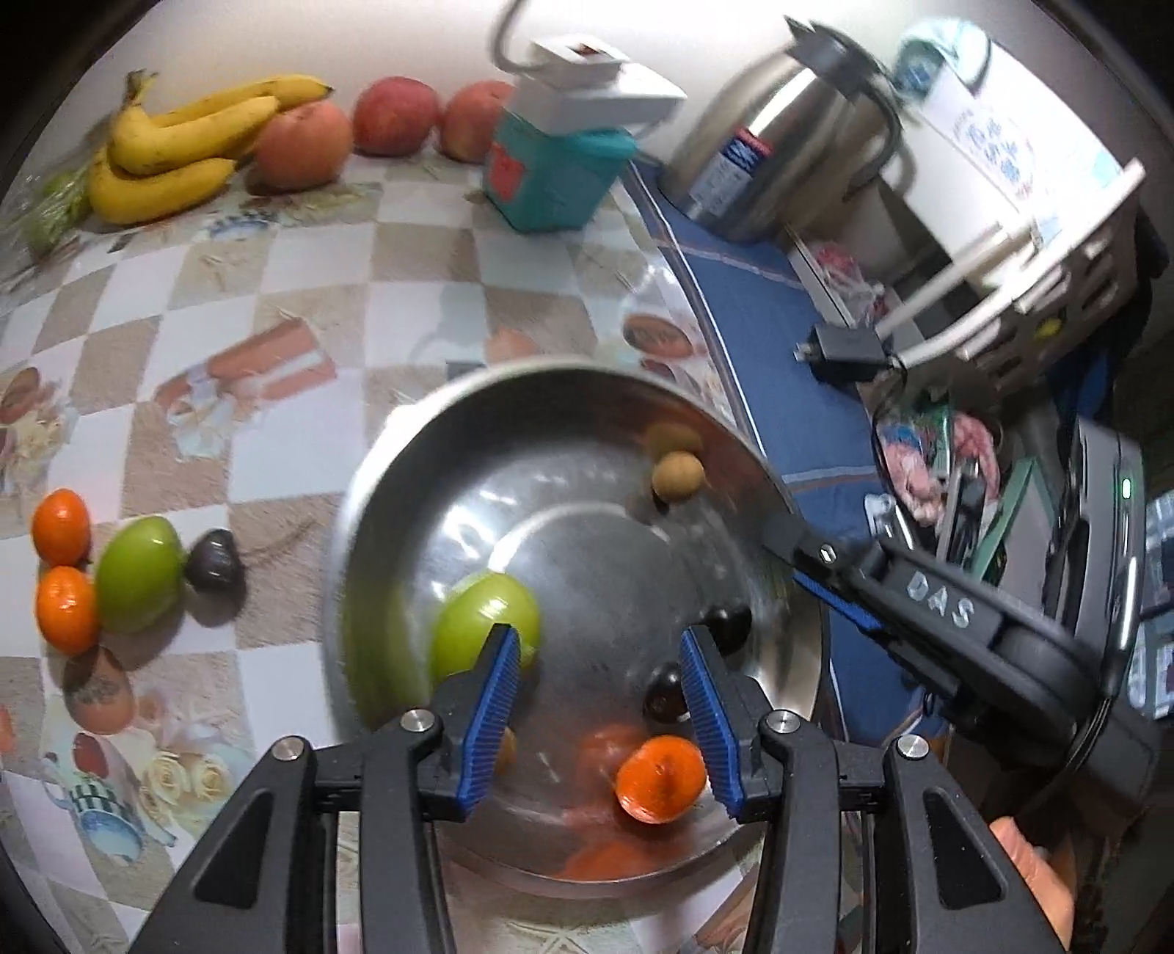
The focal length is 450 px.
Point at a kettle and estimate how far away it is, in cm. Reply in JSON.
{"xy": [731, 157], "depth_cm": 30.6}
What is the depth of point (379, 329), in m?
0.199
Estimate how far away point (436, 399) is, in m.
0.168
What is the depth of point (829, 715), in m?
0.239
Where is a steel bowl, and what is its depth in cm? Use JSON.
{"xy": [519, 468], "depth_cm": 20.9}
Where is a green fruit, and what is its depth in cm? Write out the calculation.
Pixel: (486, 597)
Opposite edges: (433, 632), (539, 612)
Span in pixels = sqrt((539 - 433)**2 + (632 - 612)**2) = 108 px
Real span ~ 3.8 cm
Depth = focal length * real span / span in pixels = 450 * 3.8 / 108 = 15.8 cm
